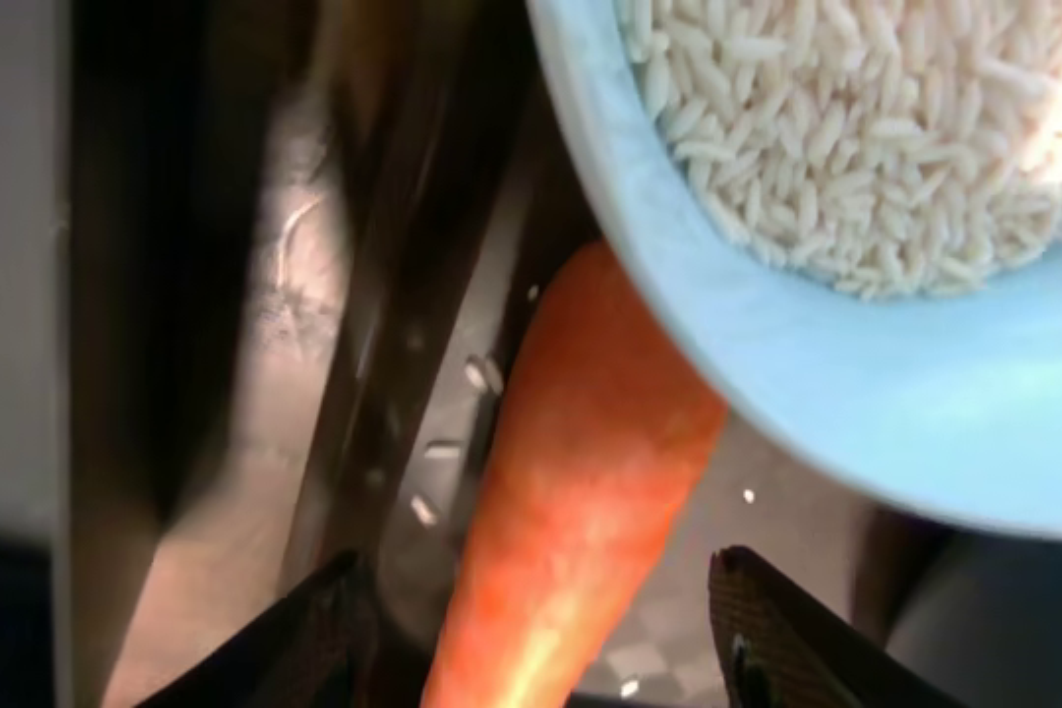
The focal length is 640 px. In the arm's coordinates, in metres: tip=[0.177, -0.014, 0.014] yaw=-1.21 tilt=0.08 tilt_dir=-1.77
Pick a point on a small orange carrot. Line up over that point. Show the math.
Small orange carrot: pixel (579, 490)
Going straight down, the gripper lands at: (537, 580)
Error right in the picture ≈ 0.006 m
Error up in the picture ≈ 0.020 m
Picture right, in the arm's axes = (cos(yaw), sin(yaw)) = (cos(-1.21), sin(-1.21)) = (0.353, -0.936)
Picture up, in the arm's axes = (-sin(yaw), cos(yaw)) = (0.936, 0.353)
Move = error right × picture right + error up × picture up = 0.006 × (0.353, -0.936) + 0.020 × (0.936, 0.353) = (0.021, 0.001) m
Target = tip + move = (0.177, -0.014) + (0.021, 0.001) = (0.198, -0.013) m
Length of the move = √(0.021² + 0.001²) = 0.021 m
Lined up before moving (within 0.02 m)? 0.021 ≥ 0.02, so no
